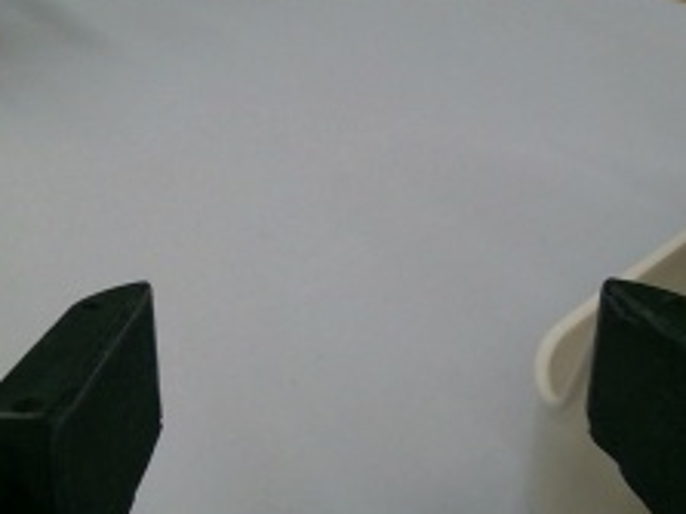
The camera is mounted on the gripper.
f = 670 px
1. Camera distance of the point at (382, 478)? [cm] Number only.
18.5
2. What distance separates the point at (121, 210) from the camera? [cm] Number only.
28.2
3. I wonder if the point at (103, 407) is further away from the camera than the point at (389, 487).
no
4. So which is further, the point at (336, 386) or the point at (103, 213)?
point at (103, 213)
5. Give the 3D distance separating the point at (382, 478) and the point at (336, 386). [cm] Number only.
3.5
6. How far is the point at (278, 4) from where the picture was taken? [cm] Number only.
44.9
